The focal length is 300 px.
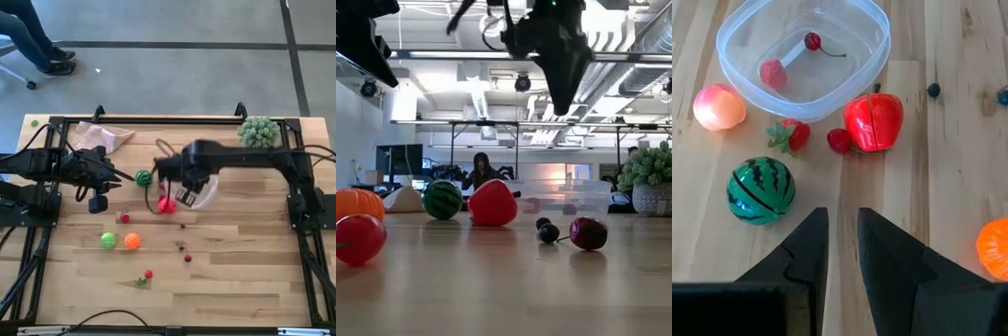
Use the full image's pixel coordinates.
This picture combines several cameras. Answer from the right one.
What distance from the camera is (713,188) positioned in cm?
30.7

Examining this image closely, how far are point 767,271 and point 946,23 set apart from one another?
0.408 meters

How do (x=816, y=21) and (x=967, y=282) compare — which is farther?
(x=816, y=21)

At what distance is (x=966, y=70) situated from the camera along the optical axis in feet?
1.169

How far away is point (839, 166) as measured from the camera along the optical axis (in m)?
0.314

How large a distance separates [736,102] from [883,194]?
178 millimetres

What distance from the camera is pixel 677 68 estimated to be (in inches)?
14.54

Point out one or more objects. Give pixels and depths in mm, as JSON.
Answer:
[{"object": "peach-coloured ball", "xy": [718, 106], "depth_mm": 303}, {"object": "striped green ball", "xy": [761, 190], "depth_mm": 246}, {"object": "strawberry", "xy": [790, 137], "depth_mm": 303}]

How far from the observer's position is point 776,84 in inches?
13.75

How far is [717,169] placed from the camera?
1.035 feet

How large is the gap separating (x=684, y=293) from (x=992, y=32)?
436 millimetres

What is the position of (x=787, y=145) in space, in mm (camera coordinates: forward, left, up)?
(306, 54, 22)

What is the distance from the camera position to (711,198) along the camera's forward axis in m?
0.303

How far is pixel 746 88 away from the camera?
13.67 inches

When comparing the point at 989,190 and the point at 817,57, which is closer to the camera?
the point at 989,190

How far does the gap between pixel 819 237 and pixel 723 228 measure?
24.2 cm

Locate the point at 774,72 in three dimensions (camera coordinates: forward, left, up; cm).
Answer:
(34.6, 7.6, 11.0)

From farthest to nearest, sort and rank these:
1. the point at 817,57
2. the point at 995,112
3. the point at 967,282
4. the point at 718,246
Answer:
the point at 817,57 → the point at 995,112 → the point at 718,246 → the point at 967,282
